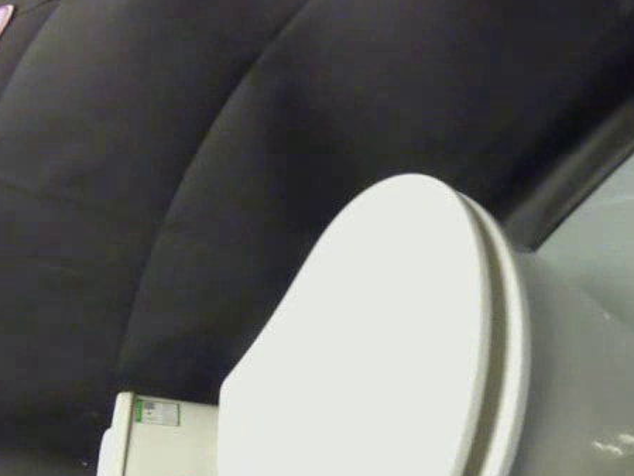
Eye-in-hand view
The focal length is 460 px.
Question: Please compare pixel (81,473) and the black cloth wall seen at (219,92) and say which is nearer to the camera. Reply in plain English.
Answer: Of pixel (81,473) and the black cloth wall seen at (219,92), the camera is closer to the black cloth wall seen at (219,92).

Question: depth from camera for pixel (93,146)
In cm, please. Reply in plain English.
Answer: From the lens, pixel (93,146) is about 58.3 cm away.

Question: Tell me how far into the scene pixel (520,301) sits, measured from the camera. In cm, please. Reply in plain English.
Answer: Pixel (520,301) is at a depth of 18.8 cm.

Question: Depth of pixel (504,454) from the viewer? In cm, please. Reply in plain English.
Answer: Seen from the camera, pixel (504,454) lies at a depth of 15.5 cm.

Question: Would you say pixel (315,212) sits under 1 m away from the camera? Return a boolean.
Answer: True

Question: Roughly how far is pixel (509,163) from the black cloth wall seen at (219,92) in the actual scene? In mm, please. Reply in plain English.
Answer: A string stretched from pixel (509,163) to the black cloth wall seen at (219,92) would measure 416 mm.

